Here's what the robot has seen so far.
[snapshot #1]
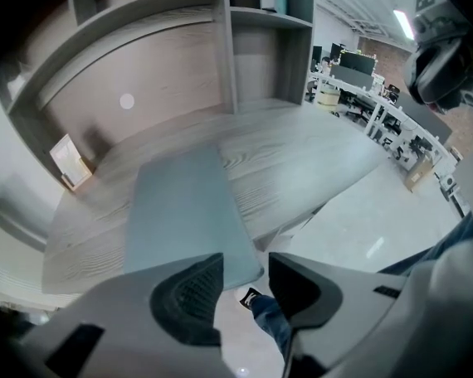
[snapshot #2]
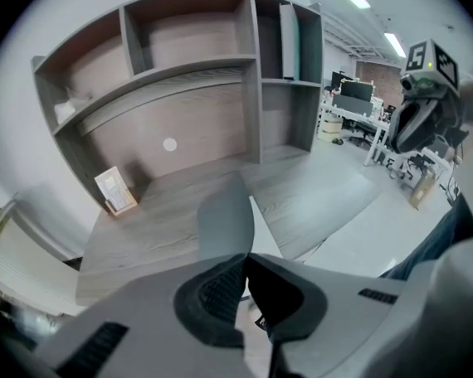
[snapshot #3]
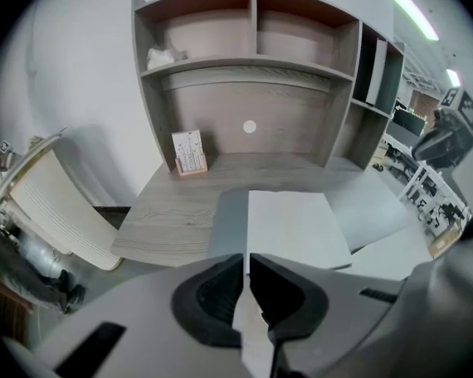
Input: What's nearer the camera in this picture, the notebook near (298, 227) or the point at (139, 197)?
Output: the notebook near (298, 227)
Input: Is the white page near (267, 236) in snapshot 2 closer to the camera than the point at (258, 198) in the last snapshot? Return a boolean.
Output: true
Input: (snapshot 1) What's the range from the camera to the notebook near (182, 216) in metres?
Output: ~0.146 m
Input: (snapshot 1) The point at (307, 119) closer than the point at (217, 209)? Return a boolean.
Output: false
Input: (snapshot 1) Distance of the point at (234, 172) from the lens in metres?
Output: ~0.191 m
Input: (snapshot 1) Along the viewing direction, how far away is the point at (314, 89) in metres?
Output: ~2.264 m
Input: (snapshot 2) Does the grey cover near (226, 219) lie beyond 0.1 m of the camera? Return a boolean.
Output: true
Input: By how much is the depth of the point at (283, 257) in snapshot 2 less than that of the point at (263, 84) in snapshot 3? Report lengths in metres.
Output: 0.150 m
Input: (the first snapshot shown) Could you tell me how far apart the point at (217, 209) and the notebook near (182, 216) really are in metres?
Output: ~0.045 m
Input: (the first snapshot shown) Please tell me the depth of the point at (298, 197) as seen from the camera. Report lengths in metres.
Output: ~0.155 m
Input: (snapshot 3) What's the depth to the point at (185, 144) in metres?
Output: ~0.392 m
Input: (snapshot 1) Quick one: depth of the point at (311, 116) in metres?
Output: ~0.311 m
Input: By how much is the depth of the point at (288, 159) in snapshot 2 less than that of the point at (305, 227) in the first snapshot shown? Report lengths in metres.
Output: 0.359 m
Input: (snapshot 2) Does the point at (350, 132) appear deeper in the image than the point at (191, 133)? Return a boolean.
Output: true
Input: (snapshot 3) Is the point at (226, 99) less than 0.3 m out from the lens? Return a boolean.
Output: false
